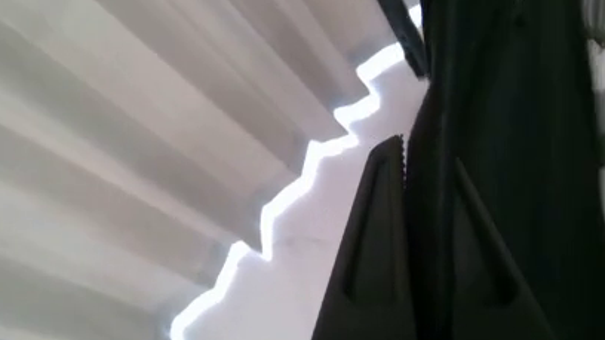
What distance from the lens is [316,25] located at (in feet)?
4.486

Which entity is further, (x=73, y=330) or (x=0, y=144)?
(x=73, y=330)

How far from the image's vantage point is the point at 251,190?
4.830 feet

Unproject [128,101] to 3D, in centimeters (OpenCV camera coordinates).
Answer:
(-39.0, -15.6, 115.9)

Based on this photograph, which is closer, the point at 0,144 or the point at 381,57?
the point at 0,144

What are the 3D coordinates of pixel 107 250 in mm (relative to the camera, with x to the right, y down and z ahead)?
(-472, 197, 1258)

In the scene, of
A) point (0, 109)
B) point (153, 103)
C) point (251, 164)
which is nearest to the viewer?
point (0, 109)

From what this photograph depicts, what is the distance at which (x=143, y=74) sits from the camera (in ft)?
3.783

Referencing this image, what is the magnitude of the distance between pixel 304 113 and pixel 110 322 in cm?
76.4

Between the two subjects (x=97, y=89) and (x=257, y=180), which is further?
(x=257, y=180)

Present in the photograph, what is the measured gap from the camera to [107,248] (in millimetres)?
1256

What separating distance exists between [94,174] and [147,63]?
11.11 inches

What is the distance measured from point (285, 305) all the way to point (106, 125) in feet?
2.087

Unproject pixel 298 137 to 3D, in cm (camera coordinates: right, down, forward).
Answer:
(-0.7, -9.9, 148.6)

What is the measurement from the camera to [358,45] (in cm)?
150.0

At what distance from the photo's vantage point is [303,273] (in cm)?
135.5

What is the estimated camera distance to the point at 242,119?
1.353 meters

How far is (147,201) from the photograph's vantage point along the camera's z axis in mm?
1278

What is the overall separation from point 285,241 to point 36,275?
60.9 cm

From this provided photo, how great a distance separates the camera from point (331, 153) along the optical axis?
151.6cm

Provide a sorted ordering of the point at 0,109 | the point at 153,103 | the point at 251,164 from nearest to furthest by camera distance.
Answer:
the point at 0,109 < the point at 153,103 < the point at 251,164

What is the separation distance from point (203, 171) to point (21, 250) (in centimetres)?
44.1

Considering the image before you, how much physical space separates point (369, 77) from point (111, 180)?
0.817 meters
